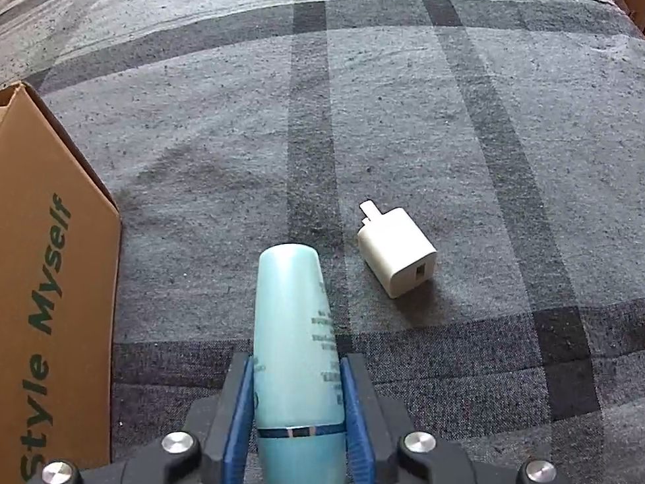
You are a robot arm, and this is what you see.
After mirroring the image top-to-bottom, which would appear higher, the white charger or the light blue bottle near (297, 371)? the light blue bottle
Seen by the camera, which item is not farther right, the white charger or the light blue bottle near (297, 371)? the light blue bottle
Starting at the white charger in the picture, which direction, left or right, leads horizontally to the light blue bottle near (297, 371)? left
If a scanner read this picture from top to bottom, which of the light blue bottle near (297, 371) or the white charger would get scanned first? the white charger
